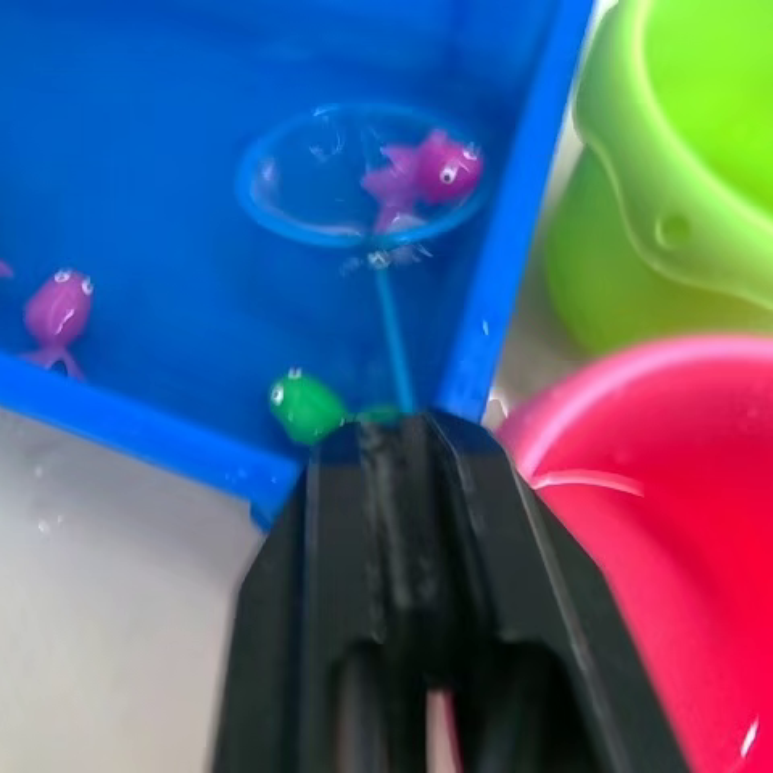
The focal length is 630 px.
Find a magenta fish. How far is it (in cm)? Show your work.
Pixel: (442, 169)
Opposite edges: (372, 195), (475, 150)
Apparent size = sqrt((475 - 372)**2 + (195 - 150)**2) = 112 px
True size ~ 3.4 cm
Distance = focal length * true size / apparent size = 630 * 3.4 / 112 = 19.1 cm
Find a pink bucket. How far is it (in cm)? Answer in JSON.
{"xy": [738, 591], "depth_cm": 16.9}
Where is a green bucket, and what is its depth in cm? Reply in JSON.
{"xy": [717, 210], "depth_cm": 12.6}
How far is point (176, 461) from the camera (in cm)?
12.1
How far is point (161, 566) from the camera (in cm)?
17.5
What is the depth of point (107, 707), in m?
0.16
